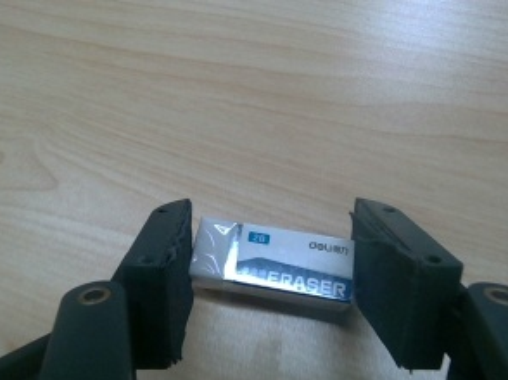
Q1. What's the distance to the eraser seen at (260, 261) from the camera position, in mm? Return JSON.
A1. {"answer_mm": 84}

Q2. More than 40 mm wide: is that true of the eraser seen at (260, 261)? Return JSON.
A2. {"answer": false}

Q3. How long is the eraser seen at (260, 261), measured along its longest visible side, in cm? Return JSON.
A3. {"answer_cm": 3.6}

